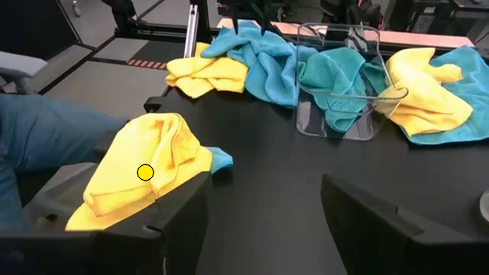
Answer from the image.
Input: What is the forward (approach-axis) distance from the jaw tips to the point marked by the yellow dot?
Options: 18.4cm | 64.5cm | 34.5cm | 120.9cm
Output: 18.4cm
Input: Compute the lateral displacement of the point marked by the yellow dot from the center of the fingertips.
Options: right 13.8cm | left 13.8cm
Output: left 13.8cm
